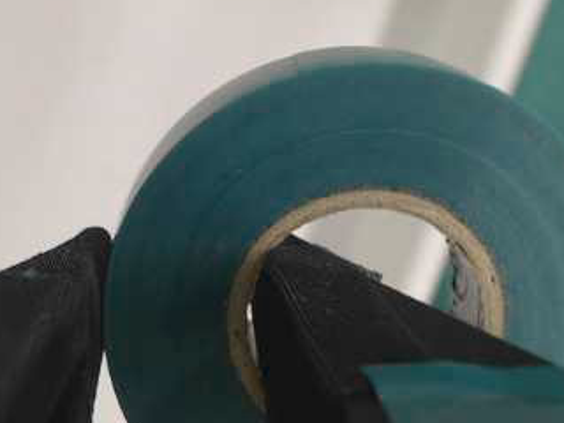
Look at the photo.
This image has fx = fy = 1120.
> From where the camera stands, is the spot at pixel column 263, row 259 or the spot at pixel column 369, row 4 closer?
the spot at pixel column 263, row 259
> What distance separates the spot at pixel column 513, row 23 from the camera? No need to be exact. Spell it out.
three hundred eighty-one millimetres
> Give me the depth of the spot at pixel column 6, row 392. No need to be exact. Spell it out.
ninety-eight millimetres
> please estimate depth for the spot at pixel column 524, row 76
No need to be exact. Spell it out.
four hundred twenty-two millimetres
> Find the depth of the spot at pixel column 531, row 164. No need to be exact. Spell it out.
one hundred forty-one millimetres
